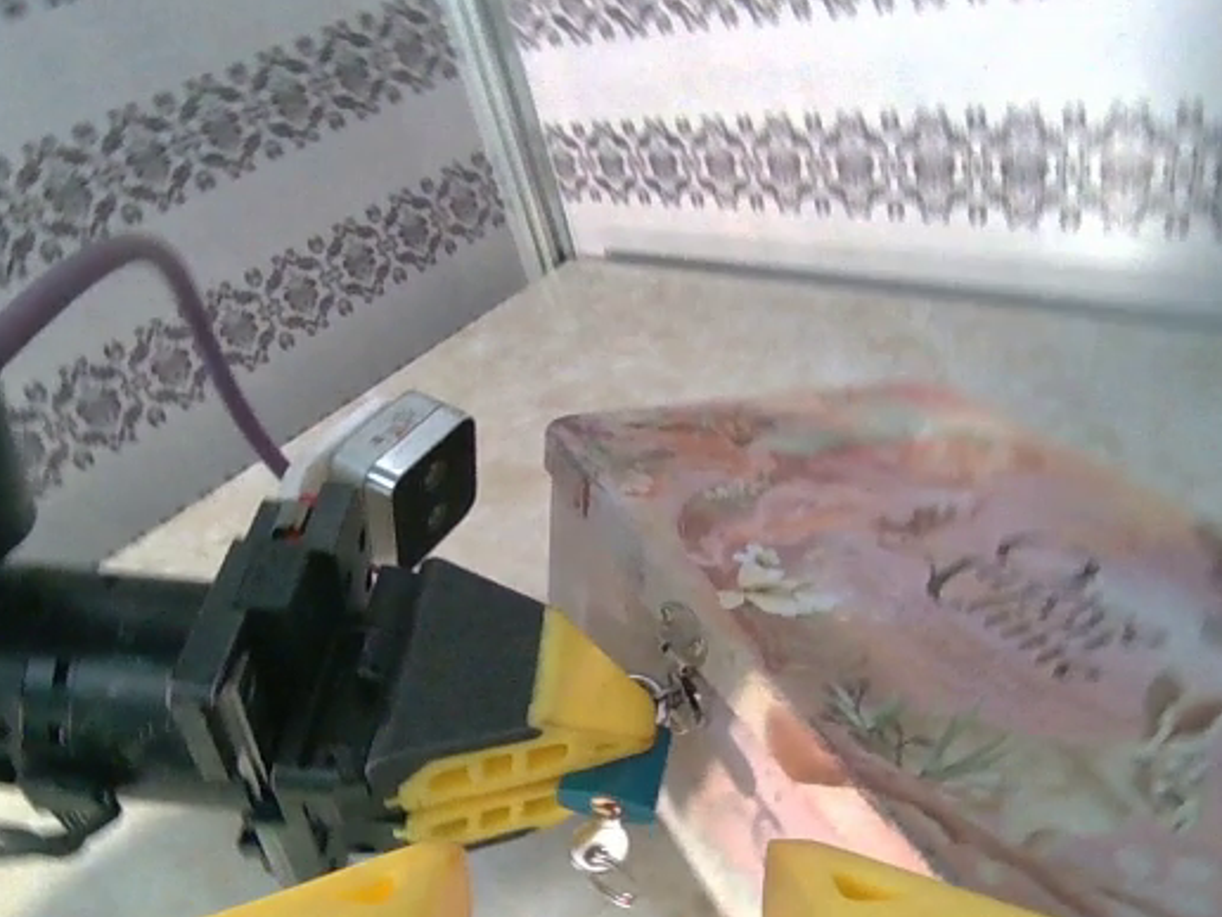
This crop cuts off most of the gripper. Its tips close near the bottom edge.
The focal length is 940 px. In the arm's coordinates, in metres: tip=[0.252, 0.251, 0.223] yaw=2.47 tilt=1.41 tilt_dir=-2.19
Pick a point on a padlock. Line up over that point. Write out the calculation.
Padlock: at (616, 778)
Spot straight below the gripper: below the picture
Offset right in the picture ≈ -0.026 m
Offset up in the picture ≈ 0.096 m
Picture right, in the arm's axes = (cos(yaw), sin(yaw)) = (cos(2.47), sin(2.47)) = (-0.783, 0.622)
Picture up, in the arm's axes = (-sin(yaw), cos(yaw)) = (-0.622, -0.783)
Move = offset right × picture right + offset up × picture up = -0.026 × (-0.783, 0.622) + 0.096 × (-0.622, -0.783) = (-0.039, -0.091) m
Target = tip + move = (0.252, 0.251) + (-0.039, -0.091) = (0.213, 0.160) m
Distance to move = √((-0.039)² + (-0.091)²) = 0.099 m
Already lined up (within 0.02 m)? 0.099 ≥ 0.02, so no
